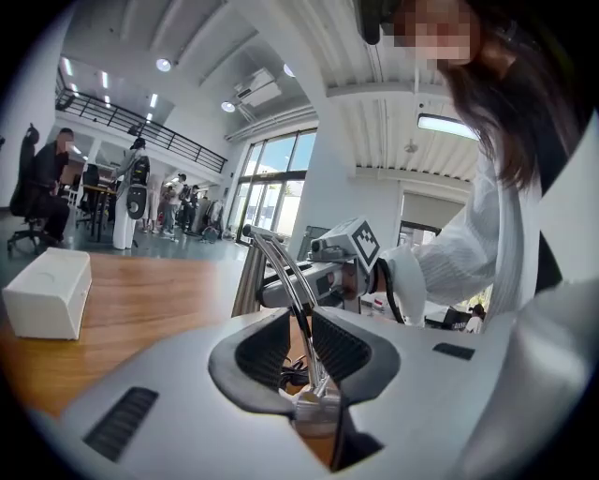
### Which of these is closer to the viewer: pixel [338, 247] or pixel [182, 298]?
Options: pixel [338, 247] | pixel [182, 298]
pixel [338, 247]

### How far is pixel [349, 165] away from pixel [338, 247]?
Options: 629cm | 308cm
308cm

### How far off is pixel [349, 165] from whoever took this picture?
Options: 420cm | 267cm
267cm

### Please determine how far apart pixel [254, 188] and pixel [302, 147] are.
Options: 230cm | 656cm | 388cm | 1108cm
230cm

